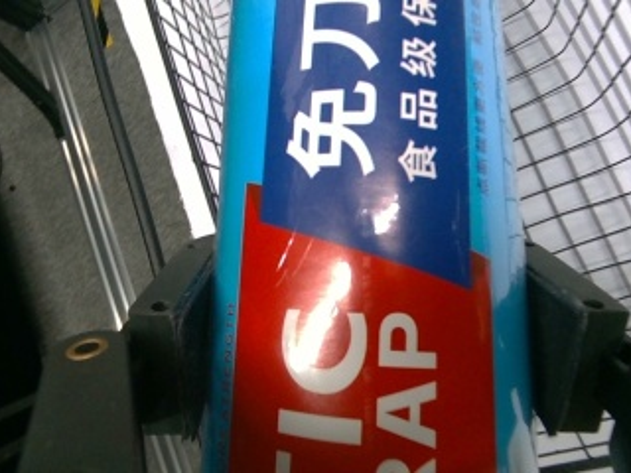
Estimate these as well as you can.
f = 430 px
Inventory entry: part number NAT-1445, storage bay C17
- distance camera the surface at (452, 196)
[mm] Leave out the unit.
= 65
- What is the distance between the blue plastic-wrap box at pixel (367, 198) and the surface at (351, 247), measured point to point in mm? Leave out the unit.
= 8
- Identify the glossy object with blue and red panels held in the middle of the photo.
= It is a package of plastic wrap.
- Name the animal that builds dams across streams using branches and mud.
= The beaver
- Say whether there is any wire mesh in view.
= Yes, there is.
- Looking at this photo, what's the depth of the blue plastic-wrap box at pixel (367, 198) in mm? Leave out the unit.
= 64
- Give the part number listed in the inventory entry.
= NAT-1445
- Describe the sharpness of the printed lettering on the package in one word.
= Soft
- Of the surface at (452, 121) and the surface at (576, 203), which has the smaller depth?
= surface at (452, 121)
